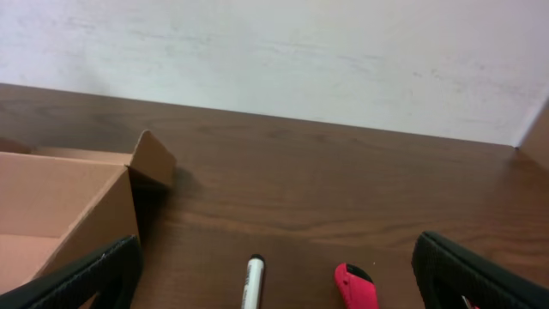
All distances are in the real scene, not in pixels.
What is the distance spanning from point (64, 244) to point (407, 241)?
343 millimetres

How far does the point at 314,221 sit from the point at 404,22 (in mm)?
418

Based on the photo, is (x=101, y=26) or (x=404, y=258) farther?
(x=101, y=26)

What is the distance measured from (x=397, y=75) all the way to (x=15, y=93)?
79.2 centimetres

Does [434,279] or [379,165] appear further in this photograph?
[379,165]

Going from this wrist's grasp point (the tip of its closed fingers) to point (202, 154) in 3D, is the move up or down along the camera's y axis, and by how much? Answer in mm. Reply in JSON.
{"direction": "up", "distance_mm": 32}

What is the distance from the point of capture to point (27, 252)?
0.265 metres

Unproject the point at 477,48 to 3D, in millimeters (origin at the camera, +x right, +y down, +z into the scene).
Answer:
(399, -203, 535)

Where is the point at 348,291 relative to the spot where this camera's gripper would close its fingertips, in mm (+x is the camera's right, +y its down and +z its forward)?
(72, 93, 163)

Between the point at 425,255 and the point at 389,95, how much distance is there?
564 millimetres

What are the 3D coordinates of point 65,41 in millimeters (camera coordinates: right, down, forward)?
(-417, -226, 557)

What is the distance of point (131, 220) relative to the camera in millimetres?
247

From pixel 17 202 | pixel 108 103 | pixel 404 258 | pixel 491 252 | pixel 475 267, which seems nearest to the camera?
pixel 475 267

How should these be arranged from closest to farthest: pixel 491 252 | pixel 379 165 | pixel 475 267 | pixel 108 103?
1. pixel 475 267
2. pixel 491 252
3. pixel 379 165
4. pixel 108 103

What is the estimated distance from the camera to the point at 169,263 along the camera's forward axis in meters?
0.278

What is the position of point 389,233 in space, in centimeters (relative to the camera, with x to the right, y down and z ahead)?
(14.7, 10.1, 34.9)

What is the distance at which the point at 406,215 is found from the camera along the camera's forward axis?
0.382m

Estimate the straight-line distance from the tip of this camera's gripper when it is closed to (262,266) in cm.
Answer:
20.0

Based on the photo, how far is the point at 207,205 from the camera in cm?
35.6

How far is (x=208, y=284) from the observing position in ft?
0.863

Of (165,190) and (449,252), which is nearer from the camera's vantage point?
(449,252)

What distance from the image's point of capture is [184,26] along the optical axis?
0.534 m

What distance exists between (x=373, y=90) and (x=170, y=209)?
46.3 cm

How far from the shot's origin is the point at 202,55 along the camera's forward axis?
56.1 centimetres

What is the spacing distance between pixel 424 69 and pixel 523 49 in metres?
0.182

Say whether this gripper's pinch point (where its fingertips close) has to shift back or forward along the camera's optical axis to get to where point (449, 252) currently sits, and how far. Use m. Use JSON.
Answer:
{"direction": "back", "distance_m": 0.021}

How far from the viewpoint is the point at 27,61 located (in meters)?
0.581
